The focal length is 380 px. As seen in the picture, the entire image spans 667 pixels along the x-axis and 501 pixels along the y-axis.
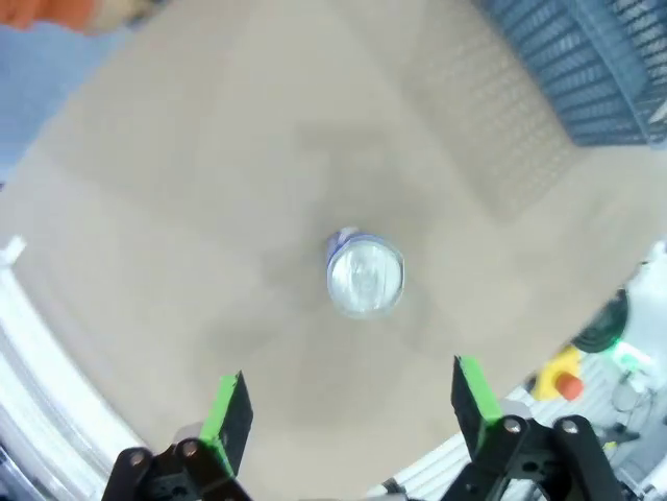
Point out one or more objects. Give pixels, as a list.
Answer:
- can (364,272)

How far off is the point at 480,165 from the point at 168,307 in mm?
358

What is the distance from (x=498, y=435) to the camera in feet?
0.31

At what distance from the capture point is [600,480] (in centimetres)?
6.9

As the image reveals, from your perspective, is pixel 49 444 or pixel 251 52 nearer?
pixel 251 52

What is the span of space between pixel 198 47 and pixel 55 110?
0.619 feet

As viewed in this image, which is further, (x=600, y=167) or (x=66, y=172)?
(x=600, y=167)

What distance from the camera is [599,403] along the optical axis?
0.59m

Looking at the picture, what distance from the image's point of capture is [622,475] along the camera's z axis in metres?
0.61

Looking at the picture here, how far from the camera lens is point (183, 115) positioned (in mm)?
333

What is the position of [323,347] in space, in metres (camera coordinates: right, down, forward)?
(-0.018, 0.080, 0.387)

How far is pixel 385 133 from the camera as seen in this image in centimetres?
35.0

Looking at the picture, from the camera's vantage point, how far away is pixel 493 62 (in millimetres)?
340

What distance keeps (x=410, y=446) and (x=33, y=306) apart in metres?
0.50

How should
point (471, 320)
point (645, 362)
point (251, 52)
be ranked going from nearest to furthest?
point (251, 52) → point (471, 320) → point (645, 362)

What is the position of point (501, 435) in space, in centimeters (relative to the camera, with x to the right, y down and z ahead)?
(4.6, 4.8, 9.5)

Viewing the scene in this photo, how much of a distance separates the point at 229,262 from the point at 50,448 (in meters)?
0.41

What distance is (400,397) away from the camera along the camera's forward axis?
0.40m
